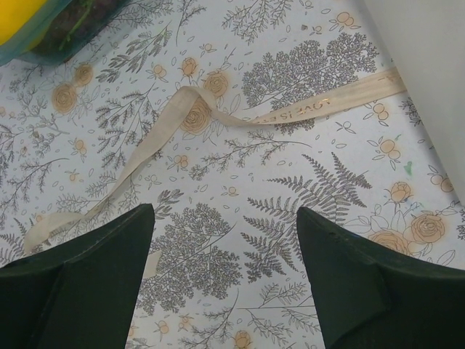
To pick up the rose at (196, 123), how wide is it across (millimeters)? No need to be exact.
About 25 millimeters.
How long is the rose at (196, 123), as best you can tell (millimeters)? No need to be exact.
About 36 millimeters.
Compute the depth of the cream ribbon in camera coordinates. I need it in millimeters. No need to be exact.
About 267 millimeters.
